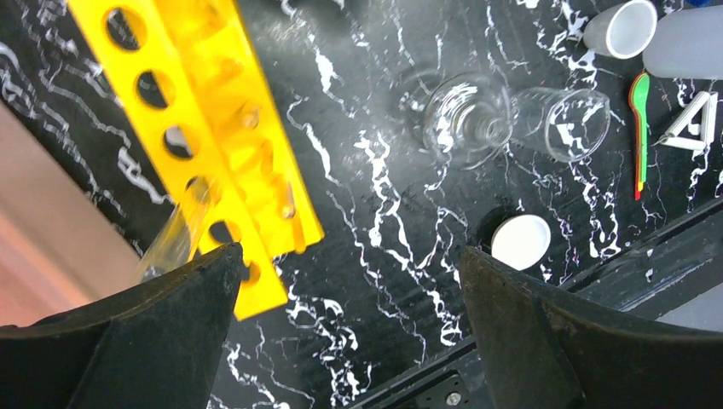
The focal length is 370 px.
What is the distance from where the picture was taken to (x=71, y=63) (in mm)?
266

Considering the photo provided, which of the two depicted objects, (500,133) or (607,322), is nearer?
(607,322)

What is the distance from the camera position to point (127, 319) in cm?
7.5

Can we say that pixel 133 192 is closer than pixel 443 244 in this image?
Yes

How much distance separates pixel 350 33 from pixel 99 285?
25.7cm

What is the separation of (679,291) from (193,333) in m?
0.63

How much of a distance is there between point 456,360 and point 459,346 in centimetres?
2.4

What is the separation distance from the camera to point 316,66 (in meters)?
0.30

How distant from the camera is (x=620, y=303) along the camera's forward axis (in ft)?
1.57

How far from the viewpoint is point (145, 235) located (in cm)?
32.2

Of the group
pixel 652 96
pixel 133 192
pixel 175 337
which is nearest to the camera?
pixel 175 337

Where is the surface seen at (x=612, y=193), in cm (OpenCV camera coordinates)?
(29.0, -1.6, 41.0)

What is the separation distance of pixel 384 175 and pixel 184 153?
175mm

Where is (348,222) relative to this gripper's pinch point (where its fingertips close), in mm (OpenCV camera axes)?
(-4, -4, 208)

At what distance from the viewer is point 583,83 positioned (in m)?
0.35

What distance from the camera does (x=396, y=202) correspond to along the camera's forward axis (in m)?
0.36

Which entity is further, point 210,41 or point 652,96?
point 652,96

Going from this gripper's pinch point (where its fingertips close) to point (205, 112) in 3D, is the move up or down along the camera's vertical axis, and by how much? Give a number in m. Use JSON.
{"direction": "up", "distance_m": 0.074}

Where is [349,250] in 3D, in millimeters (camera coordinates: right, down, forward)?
(-5, 42, 369)

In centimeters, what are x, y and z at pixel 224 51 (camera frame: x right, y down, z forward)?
(-9.6, -11.6, 27.1)

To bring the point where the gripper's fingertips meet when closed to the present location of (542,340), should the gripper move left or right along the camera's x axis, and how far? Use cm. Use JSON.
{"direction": "right", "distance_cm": 4.5}

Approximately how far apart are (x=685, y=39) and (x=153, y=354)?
0.45 meters

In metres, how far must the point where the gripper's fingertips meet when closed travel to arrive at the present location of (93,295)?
0.18

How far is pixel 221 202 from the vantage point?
233 millimetres

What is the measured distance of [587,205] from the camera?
409mm

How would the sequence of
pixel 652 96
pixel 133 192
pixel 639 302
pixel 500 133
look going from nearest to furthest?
pixel 133 192
pixel 500 133
pixel 652 96
pixel 639 302

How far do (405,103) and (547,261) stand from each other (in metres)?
0.26
